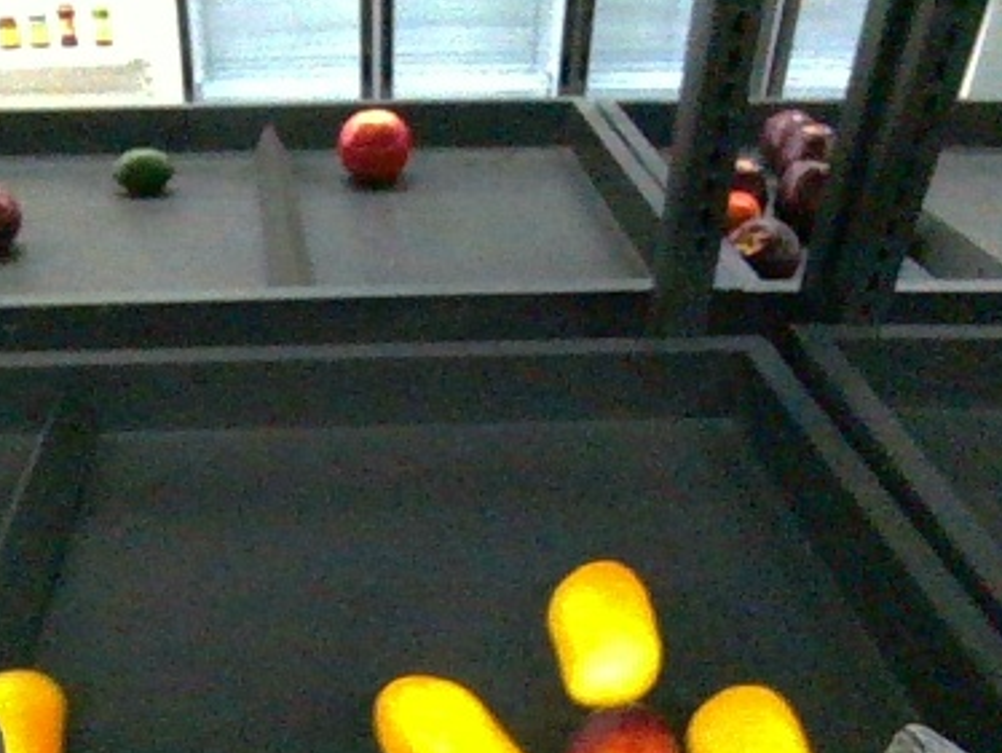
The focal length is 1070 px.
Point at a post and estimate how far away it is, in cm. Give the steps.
Location: (713, 76)
Opposite edges: (678, 91), (746, 102)
Span in pixels = √((746 − 678)² + (102 − 91)²) = 69 px
Physical span ≈ 5.5 cm
Depth = focal length × physical span / span in pixels = 1070 × 5.5 / 69 = 85.3 cm
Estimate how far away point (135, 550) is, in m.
0.81
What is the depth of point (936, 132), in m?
0.84
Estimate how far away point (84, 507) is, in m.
0.86
